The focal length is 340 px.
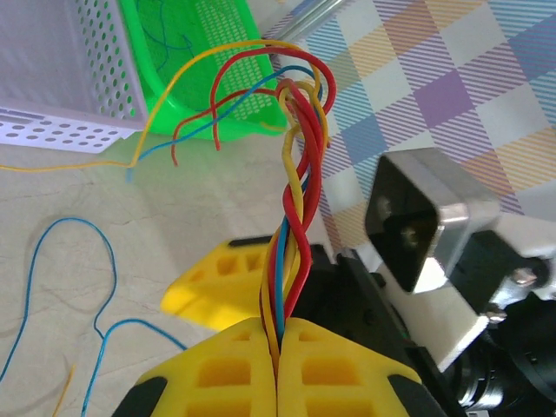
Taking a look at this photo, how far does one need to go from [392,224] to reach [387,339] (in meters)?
0.044

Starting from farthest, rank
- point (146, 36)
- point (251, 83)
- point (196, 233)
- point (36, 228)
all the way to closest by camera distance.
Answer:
point (251, 83), point (146, 36), point (196, 233), point (36, 228)

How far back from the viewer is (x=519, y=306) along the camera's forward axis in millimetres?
155

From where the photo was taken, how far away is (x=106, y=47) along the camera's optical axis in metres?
0.364

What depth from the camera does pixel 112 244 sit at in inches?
13.69

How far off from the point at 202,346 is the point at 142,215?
342mm

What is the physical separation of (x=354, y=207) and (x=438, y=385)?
680mm

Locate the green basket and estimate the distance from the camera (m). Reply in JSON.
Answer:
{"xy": [193, 85], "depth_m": 0.539}

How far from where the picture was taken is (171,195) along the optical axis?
0.432 meters

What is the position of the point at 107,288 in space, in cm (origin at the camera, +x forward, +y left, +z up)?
(32.8, 16.0, -7.7)

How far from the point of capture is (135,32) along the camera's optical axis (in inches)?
13.66

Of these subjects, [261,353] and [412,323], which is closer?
[261,353]

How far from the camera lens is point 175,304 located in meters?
0.142

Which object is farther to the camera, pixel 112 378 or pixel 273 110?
pixel 273 110

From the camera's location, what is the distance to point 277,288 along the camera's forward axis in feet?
0.274

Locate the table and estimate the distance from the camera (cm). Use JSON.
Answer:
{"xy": [191, 209], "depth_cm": 45.1}

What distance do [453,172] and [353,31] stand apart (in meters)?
0.788

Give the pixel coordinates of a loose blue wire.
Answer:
(114,273)

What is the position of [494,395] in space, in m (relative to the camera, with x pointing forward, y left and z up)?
(0.164, -0.108, -0.091)

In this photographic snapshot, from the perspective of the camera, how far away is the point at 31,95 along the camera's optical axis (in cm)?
33.4
